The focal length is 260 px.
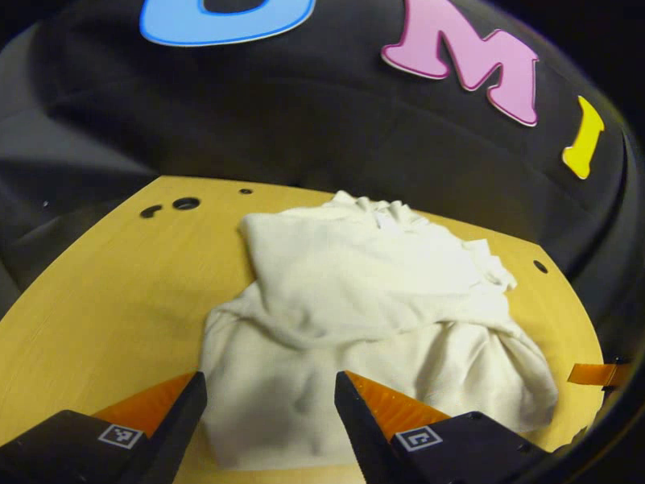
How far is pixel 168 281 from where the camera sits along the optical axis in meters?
0.255

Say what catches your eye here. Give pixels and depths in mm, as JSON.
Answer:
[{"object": "counter", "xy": [114, 306], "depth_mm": 204}]

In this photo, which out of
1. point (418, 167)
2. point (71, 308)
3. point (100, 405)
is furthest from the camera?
point (418, 167)

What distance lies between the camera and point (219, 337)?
0.662 ft

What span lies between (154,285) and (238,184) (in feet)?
1.075

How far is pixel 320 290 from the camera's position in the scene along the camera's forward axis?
28.3 centimetres

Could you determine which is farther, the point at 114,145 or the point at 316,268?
the point at 114,145

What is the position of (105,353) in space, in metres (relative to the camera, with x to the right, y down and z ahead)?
(-0.198, 0.116, 0.153)

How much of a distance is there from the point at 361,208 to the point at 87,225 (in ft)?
2.090

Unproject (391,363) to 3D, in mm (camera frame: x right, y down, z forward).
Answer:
(70, 126, 213)

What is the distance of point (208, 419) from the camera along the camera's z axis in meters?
0.131

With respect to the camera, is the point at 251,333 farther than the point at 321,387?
Yes

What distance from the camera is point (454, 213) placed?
0.546 metres

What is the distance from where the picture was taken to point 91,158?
0.368 metres

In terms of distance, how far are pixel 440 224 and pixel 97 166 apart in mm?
774

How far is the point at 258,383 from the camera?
0.171 metres

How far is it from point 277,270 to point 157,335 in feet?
0.515

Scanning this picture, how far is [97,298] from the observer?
206 mm
